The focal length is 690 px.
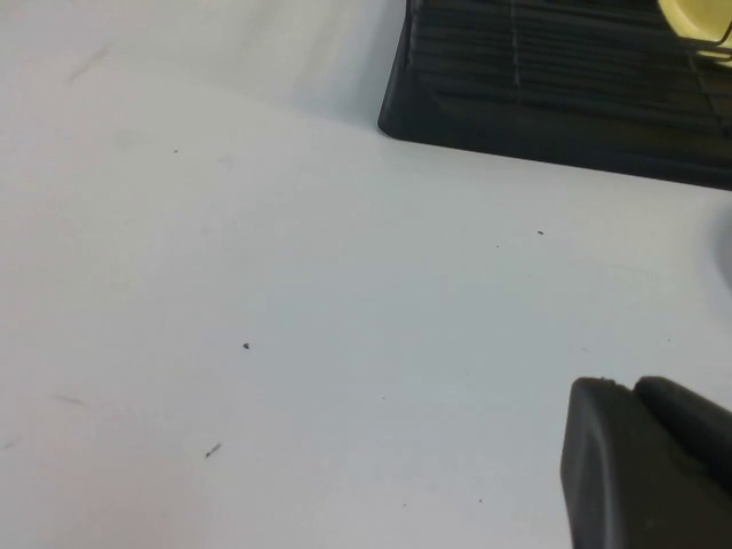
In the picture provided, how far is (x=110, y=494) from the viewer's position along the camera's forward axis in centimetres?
25.1

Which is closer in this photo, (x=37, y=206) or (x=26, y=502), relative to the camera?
(x=26, y=502)

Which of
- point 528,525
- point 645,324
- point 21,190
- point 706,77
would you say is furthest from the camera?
point 706,77

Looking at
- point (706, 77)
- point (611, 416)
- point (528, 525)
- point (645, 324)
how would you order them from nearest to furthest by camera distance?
point (611, 416), point (528, 525), point (645, 324), point (706, 77)

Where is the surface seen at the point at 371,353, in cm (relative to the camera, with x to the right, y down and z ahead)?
(0.1, 3.1, 29.9)

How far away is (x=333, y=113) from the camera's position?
1.423 ft

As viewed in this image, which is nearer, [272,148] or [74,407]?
[74,407]

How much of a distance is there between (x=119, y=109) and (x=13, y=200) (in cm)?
9.5

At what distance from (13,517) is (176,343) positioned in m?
0.089

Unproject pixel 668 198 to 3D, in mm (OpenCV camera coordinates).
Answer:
(165, -46, 387)

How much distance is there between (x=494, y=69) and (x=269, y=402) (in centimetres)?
27.2

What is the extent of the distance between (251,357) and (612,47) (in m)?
0.335

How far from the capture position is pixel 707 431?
96mm

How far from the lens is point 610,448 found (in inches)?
3.60

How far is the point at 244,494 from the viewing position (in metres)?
0.251

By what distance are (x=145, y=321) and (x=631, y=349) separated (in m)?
0.214

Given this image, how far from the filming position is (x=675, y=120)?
41.2 cm

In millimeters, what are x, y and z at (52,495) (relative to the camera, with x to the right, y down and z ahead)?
(-113, 77, 251)

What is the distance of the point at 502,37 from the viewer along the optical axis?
47.5cm

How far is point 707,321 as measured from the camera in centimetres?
32.0

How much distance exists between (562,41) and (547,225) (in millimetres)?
178

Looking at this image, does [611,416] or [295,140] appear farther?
[295,140]

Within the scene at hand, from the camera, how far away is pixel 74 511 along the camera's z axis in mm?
247
